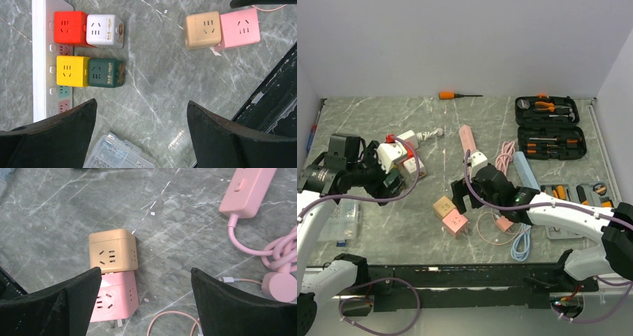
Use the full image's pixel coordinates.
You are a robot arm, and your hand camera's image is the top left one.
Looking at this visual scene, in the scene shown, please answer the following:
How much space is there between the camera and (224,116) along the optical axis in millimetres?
331

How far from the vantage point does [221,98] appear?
32.9cm

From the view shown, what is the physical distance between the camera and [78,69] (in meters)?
0.286

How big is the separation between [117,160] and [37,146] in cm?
28.5

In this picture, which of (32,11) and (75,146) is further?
(32,11)

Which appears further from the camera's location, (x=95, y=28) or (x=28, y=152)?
(x=95, y=28)

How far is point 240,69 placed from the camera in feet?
1.049

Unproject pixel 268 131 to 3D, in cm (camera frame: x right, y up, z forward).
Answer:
(25.6, -10.1, 31.8)

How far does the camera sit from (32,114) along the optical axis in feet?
1.237

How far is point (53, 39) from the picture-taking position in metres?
0.291

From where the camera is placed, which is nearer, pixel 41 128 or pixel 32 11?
pixel 41 128

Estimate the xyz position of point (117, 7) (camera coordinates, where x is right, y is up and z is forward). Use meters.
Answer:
(-0.067, 0.172, 0.335)

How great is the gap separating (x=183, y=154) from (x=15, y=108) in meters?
0.432

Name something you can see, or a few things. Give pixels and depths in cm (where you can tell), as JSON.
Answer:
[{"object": "red cube adapter", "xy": [70, 28], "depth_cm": 28.3}, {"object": "dark green cube", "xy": [105, 73], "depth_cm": 28.8}, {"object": "yellow cube", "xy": [73, 71], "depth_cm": 28.8}, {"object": "white power strip", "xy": [38, 52], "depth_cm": 27.8}, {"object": "white cube", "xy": [105, 31], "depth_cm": 28.2}, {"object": "clear parts box", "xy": [112, 154]}]

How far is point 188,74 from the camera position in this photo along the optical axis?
1.088ft

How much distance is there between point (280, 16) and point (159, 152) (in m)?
0.386

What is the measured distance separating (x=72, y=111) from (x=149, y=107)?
0.248 metres

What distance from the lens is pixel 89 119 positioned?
0.128m
